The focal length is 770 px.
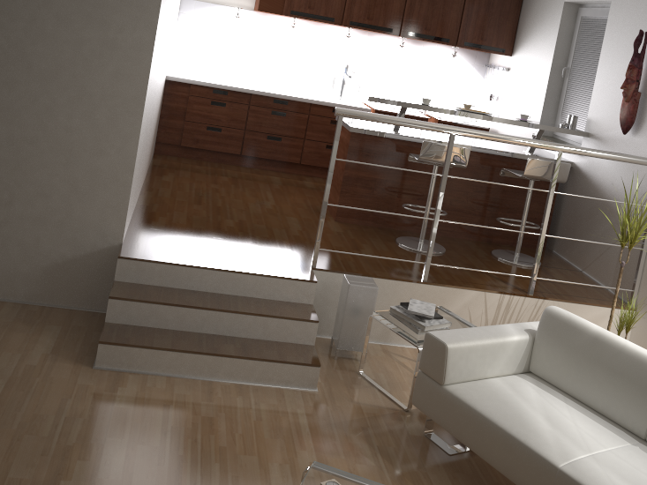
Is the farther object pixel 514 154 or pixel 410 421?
pixel 514 154

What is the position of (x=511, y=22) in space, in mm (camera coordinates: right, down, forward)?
(1971, -2272, 7825)

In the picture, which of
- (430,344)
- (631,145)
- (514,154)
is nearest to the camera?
(430,344)

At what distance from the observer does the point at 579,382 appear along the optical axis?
4031 mm

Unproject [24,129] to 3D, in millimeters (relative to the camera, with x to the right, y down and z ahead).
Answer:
(-1793, -669, 4572)

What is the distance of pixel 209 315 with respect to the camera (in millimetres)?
4561

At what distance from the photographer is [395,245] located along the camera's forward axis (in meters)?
6.01

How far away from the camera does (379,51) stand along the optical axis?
8.34 metres

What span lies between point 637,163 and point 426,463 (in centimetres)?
258

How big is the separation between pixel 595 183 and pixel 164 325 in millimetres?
3582

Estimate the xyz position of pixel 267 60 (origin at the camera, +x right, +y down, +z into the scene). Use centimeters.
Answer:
(-60, -195, 818)

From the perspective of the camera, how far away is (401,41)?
833 cm

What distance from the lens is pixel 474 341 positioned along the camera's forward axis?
13.3 feet

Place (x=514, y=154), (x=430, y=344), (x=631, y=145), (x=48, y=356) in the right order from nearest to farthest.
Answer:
(x=430, y=344) < (x=48, y=356) < (x=631, y=145) < (x=514, y=154)

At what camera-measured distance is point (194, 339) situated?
4.49 metres

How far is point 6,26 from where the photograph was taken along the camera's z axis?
4.38 metres

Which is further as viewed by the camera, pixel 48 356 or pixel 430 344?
pixel 48 356

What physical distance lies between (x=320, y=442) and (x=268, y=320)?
852 mm

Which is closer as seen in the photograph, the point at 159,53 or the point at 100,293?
the point at 100,293

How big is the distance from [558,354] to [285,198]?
10.6 ft

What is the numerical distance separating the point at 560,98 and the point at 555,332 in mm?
3621

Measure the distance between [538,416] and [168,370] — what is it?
1.91 meters

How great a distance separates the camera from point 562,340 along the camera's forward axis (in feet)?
13.6
